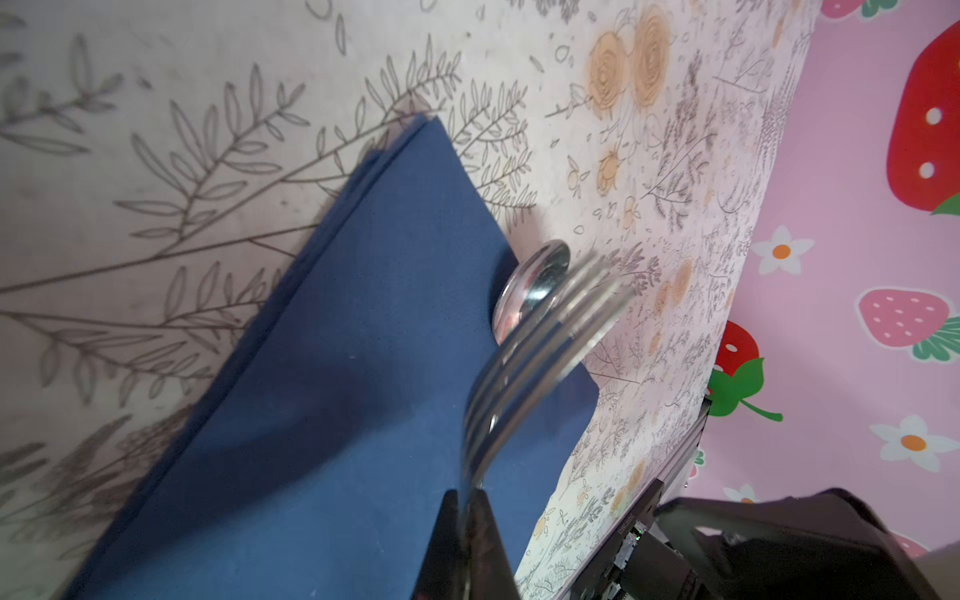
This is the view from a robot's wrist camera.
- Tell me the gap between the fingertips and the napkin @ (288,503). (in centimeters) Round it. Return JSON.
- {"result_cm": 5}
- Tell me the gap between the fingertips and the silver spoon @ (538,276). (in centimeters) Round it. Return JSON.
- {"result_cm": 8}
